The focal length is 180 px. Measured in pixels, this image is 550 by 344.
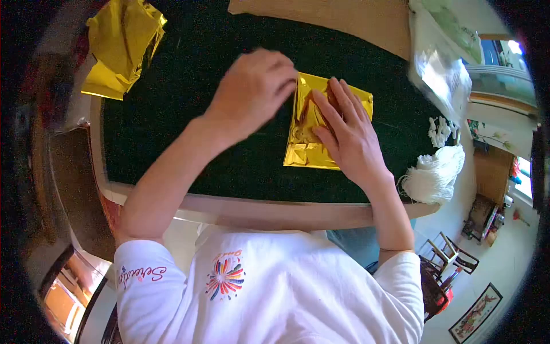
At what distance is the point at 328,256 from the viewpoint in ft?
0.816

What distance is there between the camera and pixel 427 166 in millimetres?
270

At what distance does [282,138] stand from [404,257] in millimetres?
293

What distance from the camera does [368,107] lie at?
24.3 centimetres

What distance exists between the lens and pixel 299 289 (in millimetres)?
191

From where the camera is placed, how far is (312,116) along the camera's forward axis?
24.1 cm

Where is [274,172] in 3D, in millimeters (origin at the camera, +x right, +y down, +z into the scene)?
(-3, 4, 262)

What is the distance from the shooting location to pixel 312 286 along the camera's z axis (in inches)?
7.68

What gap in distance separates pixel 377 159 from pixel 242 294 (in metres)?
0.249

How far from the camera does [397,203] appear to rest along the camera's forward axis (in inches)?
9.29

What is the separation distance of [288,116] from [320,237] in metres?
0.206

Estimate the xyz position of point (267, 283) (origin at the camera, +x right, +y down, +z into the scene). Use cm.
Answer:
(-1.1, 14.5, 19.1)

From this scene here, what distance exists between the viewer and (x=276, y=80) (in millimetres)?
169

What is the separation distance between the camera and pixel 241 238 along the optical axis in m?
0.239

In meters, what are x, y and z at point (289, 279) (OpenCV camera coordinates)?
(0.018, 0.147, 0.204)
